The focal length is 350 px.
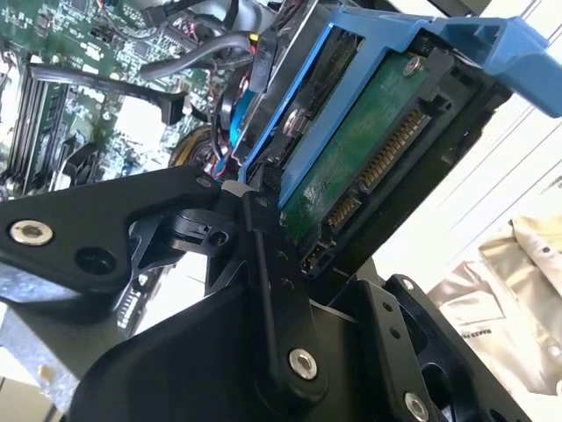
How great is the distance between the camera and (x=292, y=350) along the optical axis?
0.065 m

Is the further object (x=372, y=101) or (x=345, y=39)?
(x=345, y=39)

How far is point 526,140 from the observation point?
1.283 ft

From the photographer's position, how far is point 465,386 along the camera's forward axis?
0.085 metres

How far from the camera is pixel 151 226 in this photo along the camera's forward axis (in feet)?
0.300

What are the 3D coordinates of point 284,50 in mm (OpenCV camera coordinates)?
(3, -97, 211)

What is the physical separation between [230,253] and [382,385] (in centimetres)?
5.7

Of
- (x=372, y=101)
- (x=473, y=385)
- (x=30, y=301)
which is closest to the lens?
(x=30, y=301)

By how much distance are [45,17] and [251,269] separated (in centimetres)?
34.9

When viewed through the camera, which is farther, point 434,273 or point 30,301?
point 434,273

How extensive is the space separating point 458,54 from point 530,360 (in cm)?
67.6

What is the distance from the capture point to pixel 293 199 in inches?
5.02

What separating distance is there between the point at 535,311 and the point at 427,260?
0.992ft

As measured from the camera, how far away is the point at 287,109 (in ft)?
0.560

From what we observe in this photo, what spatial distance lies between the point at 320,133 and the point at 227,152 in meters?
0.168

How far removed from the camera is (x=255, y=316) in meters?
0.074

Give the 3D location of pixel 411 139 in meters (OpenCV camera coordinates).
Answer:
(0.033, -0.018, 0.087)

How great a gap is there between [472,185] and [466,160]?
1.55 inches

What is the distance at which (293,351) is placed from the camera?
0.065m

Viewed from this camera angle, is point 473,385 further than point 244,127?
No

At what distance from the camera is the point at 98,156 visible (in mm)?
375

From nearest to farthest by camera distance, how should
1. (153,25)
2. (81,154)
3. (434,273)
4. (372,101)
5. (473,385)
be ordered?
(473,385)
(372,101)
(153,25)
(81,154)
(434,273)

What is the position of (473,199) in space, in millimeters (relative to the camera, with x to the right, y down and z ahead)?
(246, -14, 438)
